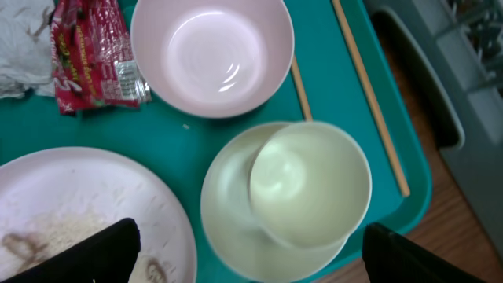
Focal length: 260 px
To tow the chopstick at (343, 20) toward the nearer side edge of the picture, do you pull it left? no
Suppose the chopstick at (343, 20) stays put and the red shiny snack wrapper at (98, 79) is blown toward it. Would the red shiny snack wrapper at (98, 79) drift to the right in the photo? yes
If someone blew on the red shiny snack wrapper at (98, 79) from the side facing the middle of the photo, which way would it drift in the image, right or left? left
If the image is covered over from the top downward, is the chopstick at (343, 20) hidden before the red shiny snack wrapper at (98, 79)? yes
